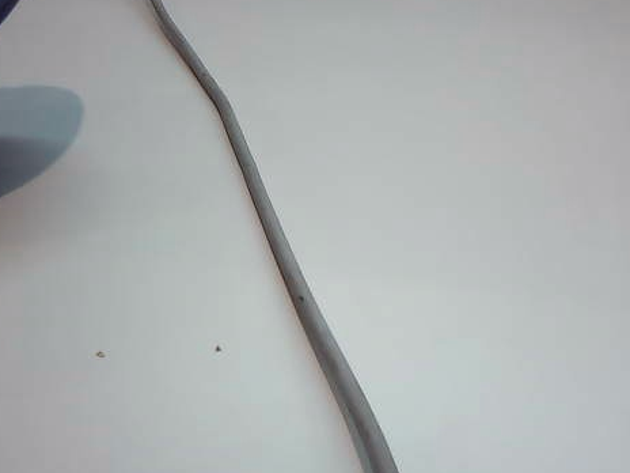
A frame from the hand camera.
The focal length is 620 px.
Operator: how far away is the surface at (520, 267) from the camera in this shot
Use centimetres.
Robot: approximately 26 centimetres
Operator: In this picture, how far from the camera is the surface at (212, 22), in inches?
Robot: approximately 17 inches
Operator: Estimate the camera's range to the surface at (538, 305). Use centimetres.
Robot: approximately 24 centimetres
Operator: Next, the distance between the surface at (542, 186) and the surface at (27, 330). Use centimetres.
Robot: approximately 23 centimetres
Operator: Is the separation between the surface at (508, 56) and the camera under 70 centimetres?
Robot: yes
